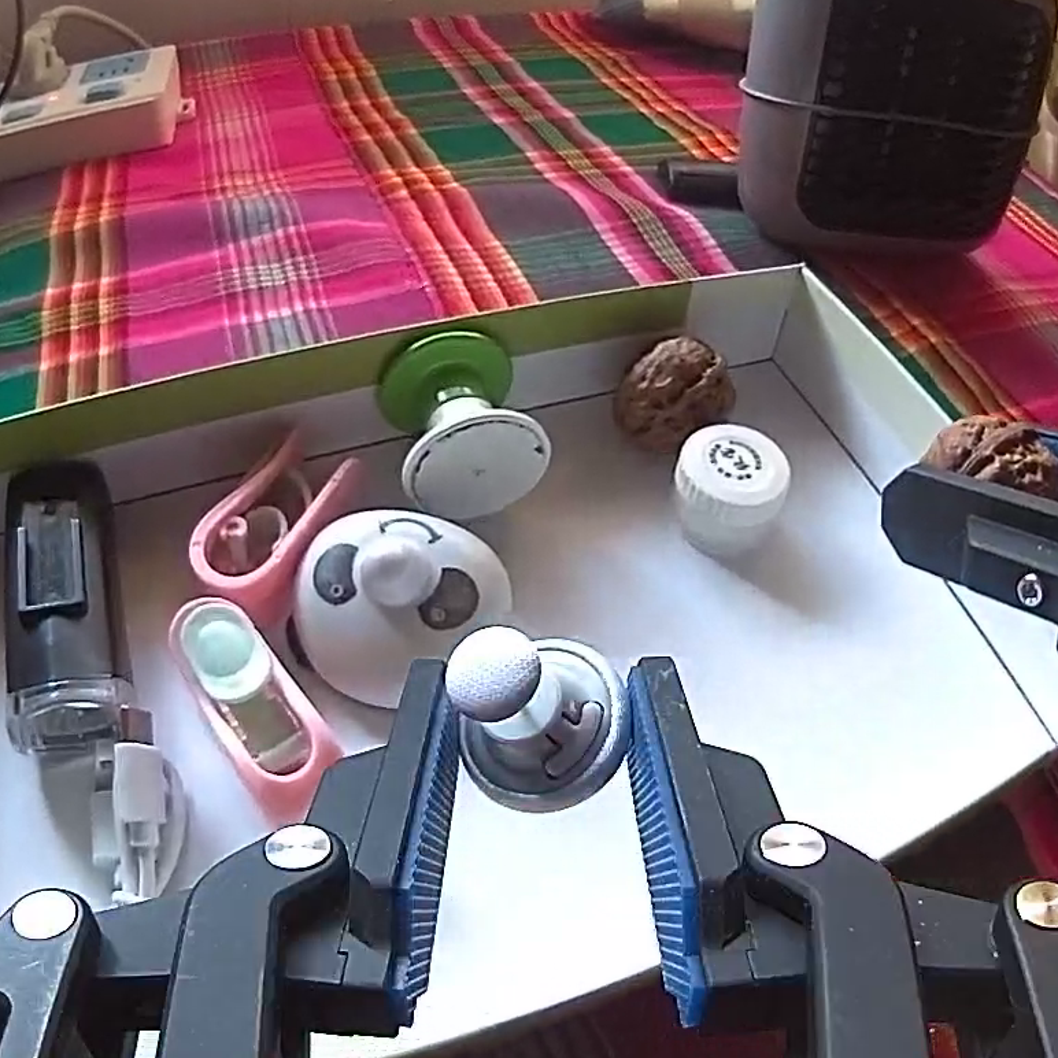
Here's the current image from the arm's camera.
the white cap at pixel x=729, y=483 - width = 27 mm.
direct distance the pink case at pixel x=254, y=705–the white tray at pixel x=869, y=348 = 169 mm.
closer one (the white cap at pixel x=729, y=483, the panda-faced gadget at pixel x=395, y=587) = The panda-faced gadget.
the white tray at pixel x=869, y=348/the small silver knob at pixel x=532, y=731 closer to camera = The small silver knob.
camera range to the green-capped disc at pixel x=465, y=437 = 178 mm.
